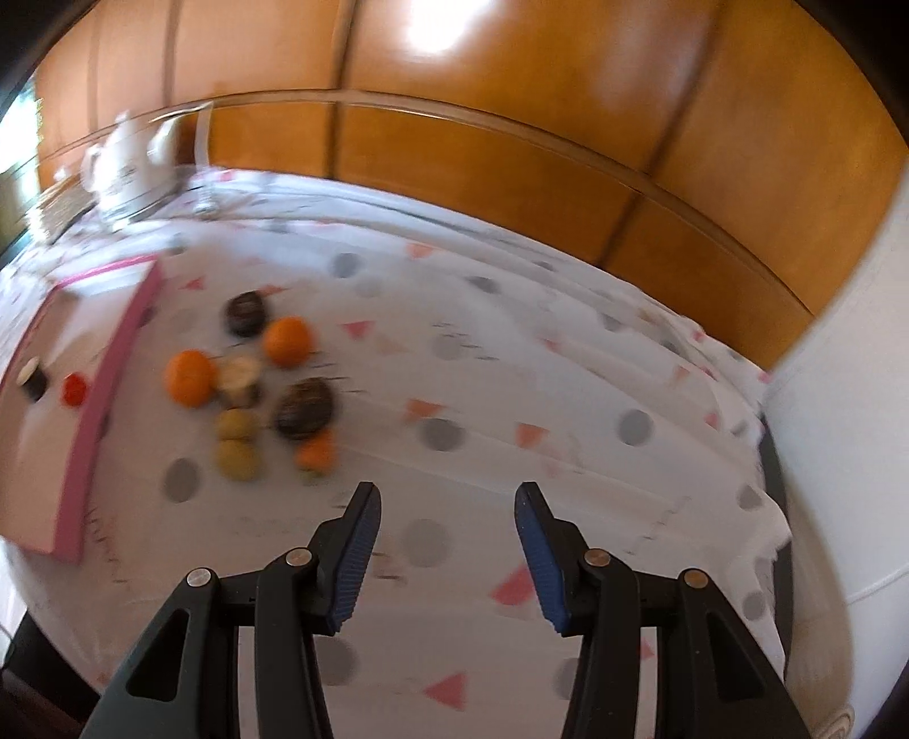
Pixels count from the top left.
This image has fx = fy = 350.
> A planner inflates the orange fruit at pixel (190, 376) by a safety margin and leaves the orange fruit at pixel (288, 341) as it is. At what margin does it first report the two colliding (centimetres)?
4.0
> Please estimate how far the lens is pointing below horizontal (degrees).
47
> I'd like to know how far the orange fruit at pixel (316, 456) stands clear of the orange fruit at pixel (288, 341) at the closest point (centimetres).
6.1
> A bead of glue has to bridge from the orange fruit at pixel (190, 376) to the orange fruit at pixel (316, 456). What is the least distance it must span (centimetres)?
7.7
